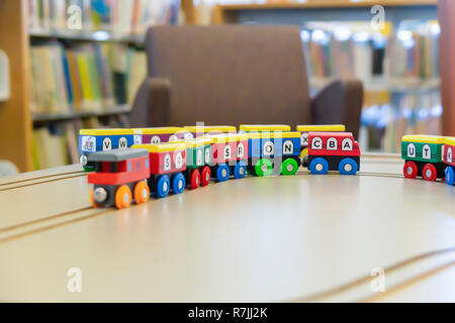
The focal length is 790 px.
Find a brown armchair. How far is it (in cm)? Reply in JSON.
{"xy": [236, 80], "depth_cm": 232.1}
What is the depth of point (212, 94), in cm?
229.0
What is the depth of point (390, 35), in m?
3.141
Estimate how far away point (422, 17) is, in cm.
321.6
